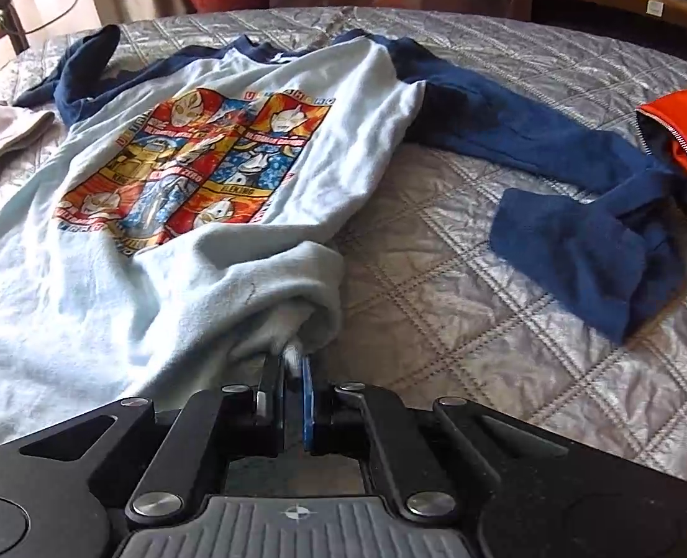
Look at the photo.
Measured in 3D, the distance from the point at (x=69, y=1) to the point at (x=285, y=473) is 143.0 cm.
The vector from the point at (x=673, y=227) to the point at (x=417, y=204) has a length of 18.9 cm.
The point at (x=154, y=130) appears at a camera distance of 37.3 cm.
Straight-line distance, the point at (x=509, y=472) to the point at (x=154, y=130): 39.7 cm.
Along the camera's viewing axis, the point at (x=285, y=473) is 17.8 cm out.
For the point at (x=673, y=227) versus the point at (x=509, y=472), closer to the camera is the point at (x=509, y=472).
Between the point at (x=608, y=399) and the point at (x=417, y=204), the one more in the foreground is the point at (x=608, y=399).
